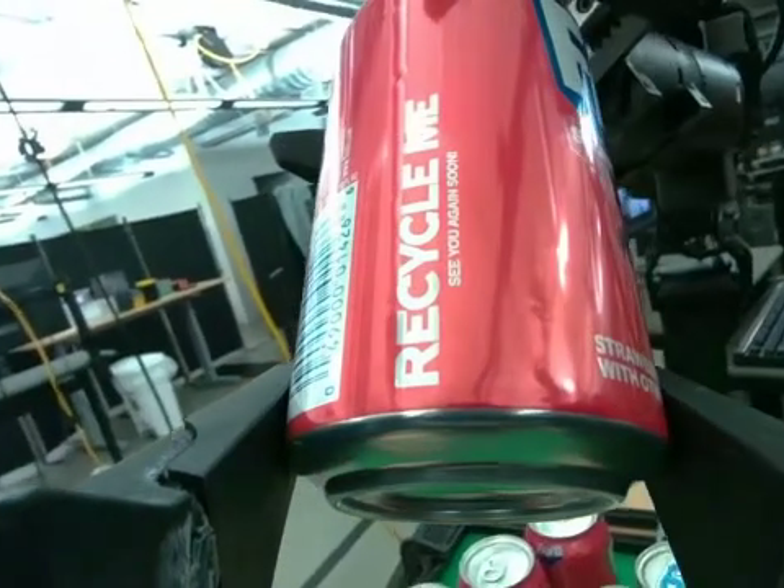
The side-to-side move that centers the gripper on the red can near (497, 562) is 0.044 meters right.
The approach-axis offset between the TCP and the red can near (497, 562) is 0.205 meters.
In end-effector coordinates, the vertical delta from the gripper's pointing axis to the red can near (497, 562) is 0.262 meters down.
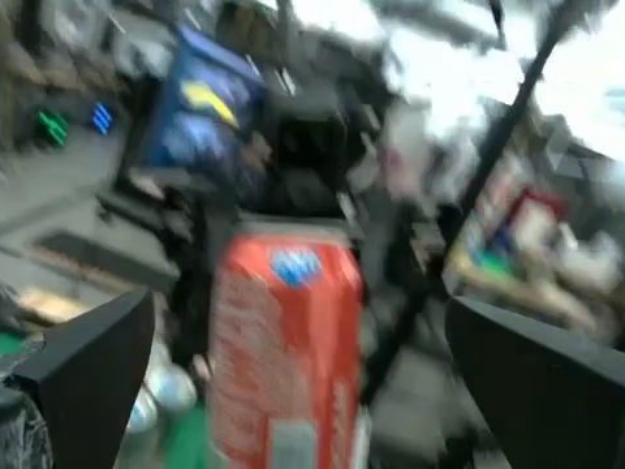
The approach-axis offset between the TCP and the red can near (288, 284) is 0.053 meters.
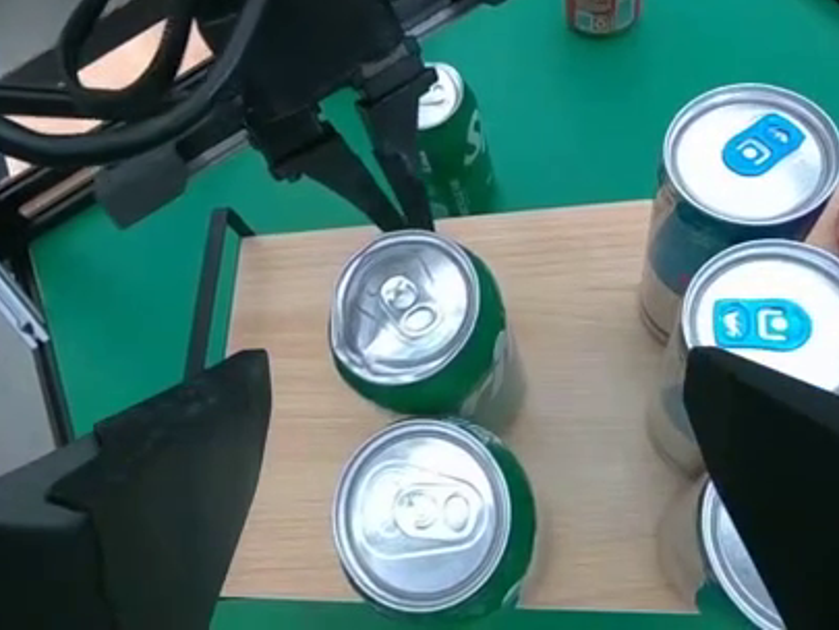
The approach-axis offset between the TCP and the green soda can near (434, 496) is 0.067 meters.
